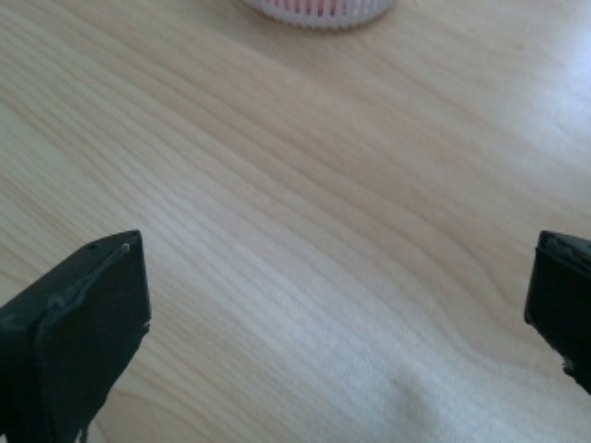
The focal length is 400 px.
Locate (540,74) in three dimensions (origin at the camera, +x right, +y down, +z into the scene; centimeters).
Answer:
(14.0, -8.4, 22.7)

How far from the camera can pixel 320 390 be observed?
13.9cm

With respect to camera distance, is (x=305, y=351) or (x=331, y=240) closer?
(x=305, y=351)

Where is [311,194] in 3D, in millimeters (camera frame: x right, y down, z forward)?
(7, -12, 182)

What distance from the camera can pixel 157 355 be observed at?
145 mm

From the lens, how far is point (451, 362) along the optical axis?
0.470 feet

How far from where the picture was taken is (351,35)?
247mm

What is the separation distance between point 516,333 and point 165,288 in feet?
0.443

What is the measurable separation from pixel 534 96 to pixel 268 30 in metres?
0.160

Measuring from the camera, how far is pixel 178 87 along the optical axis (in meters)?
0.222

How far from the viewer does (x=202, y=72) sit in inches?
8.97

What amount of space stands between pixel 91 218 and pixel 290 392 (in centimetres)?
11.3

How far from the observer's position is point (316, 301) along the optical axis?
15.6 cm

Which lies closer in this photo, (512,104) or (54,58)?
(512,104)

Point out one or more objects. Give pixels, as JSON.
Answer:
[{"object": "basket", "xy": [322, 13]}]

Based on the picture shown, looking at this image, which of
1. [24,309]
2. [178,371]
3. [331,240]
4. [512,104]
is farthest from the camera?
[512,104]

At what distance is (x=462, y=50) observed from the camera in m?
0.239

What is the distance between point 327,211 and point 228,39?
0.138 metres
